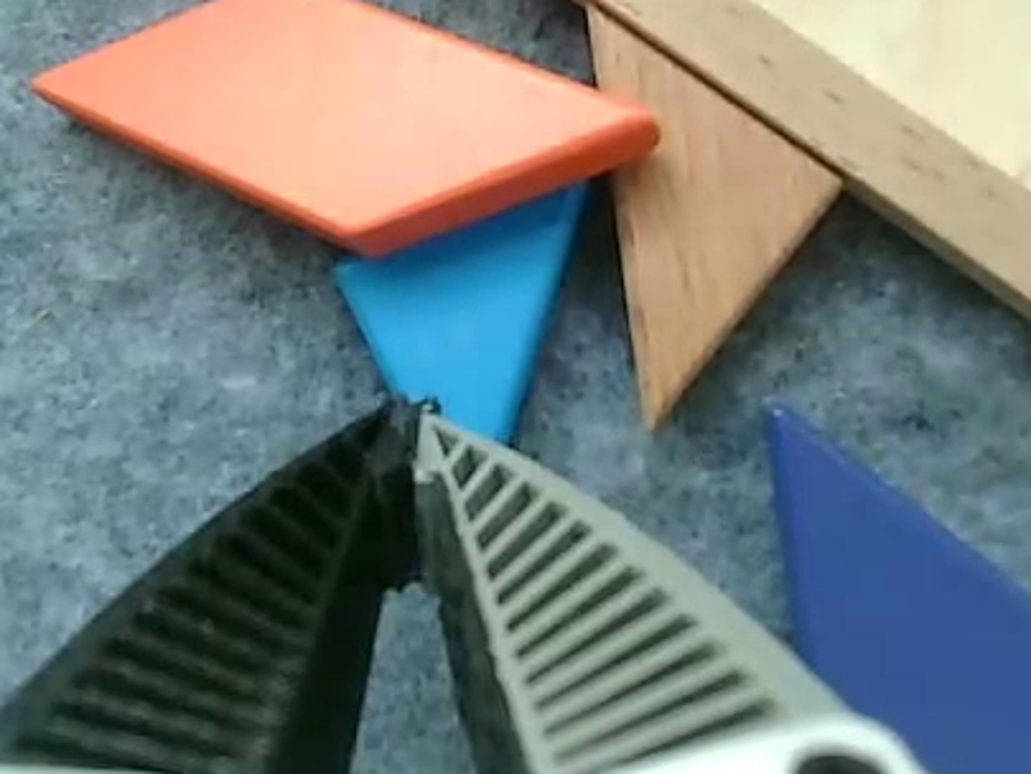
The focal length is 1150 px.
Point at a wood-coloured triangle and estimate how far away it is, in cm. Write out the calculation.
Pixel: (711, 207)
Endpoints: (616, 218), (841, 187)
Size in the image = √((841 - 616)² + (218 - 187)²) = 227 px
Actual size ≈ 2.3 cm
Depth = focal length · actual size / size in the image = 1150 · 2.3 / 227 = 11.7 cm
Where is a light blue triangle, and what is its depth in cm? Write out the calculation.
Pixel: (467, 306)
Endpoints: (362, 257), (549, 314)
Size in the image = √((549 - 362)² + (314 - 257)²) = 195 px
Actual size ≈ 2.2 cm
Depth = focal length · actual size / size in the image = 1150 · 2.2 / 195 = 13.0 cm
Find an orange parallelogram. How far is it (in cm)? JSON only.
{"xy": [342, 110], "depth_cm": 12.2}
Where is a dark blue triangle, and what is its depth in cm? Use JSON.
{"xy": [963, 665], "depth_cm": 11.3}
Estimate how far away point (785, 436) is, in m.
0.121
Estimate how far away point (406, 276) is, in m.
0.126
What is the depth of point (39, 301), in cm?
14.1
